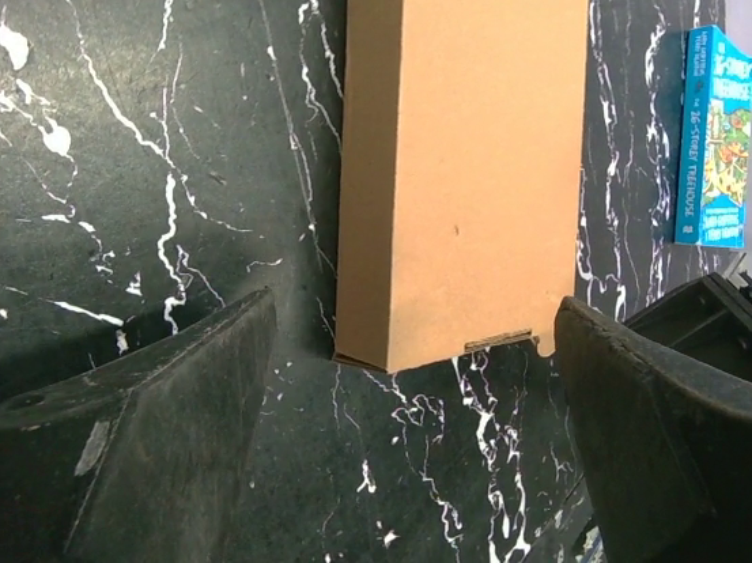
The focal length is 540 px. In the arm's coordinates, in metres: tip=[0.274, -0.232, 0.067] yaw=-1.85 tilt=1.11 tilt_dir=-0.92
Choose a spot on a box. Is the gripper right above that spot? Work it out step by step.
Box: pixel (469, 8)
Where the gripper would land: (295, 287)
Offset right in the image ≈ 0.053 m
Offset up in the image ≈ 0.101 m
Image right, in the arm's axes = (cos(yaw), sin(yaw)) = (cos(-1.85), sin(-1.85)) = (-0.276, -0.961)
Image up, in the arm's axes = (-sin(yaw), cos(yaw)) = (0.961, -0.276)
Move = offset right · image right + offset up · image up = 0.053 · (-0.276, -0.961) + 0.101 · (0.961, -0.276) = (0.082, -0.079) m
Goal = tip + move = (0.274, -0.232) + (0.082, -0.079) = (0.356, -0.311) m
Distance to move = √(0.082² + (-0.079)²) = 0.114 m
Lined up (within 0.02 m)? 0.114 ≥ 0.02, so no
